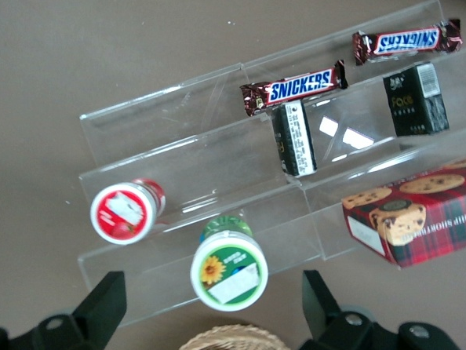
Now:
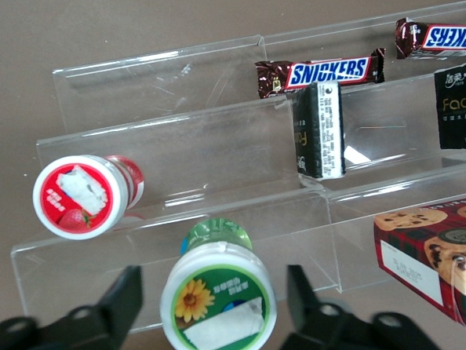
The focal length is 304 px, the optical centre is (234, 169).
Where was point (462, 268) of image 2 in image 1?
[389, 227]
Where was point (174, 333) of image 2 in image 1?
[203, 292]
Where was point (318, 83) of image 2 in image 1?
[288, 102]
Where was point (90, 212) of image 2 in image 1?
[132, 223]
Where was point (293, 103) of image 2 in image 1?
[272, 119]
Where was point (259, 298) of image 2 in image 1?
[254, 263]
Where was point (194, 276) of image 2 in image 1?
[210, 254]
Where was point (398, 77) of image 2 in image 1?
[361, 80]
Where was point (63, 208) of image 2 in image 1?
[113, 223]
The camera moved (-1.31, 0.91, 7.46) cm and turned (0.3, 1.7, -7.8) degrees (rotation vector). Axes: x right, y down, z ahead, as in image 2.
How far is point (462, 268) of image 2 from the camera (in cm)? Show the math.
In image 1: (389, 227)
Lens distortion: small
Without the rotation = (389, 227) rotated by (-0.3, -1.7, 7.8) degrees = (369, 247)
Shift in x = 369 − 462 = -93 px
Pixels from centre = 369 − 234 = 135 px
Depth = (focal length × move right − pixels from centre × move ahead) / shift = (304 × (-1.31) − 135 × 7.46) / (-93) = (-398.24 − 1007.1) / (-93) = -1405.34 / (-93) = 15.1 cm
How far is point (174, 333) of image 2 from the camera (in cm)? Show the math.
In image 1: (203, 292)
Lens distortion: small
Without the rotation = (203, 292) rotated by (-0.3, -1.7, 7.8) degrees = (177, 288)
Shift in y = 288 − 333 = -45 px
Pixels from centre = 288 − 169 = 119 px
Depth = (focal length × move down − pixels from centre × move ahead) / shift = (304 × 0.91 − 119 × 7.46) / (-45) = (276.64 − 887.74) / (-45) = -611.1 / (-45) = 13.6 cm
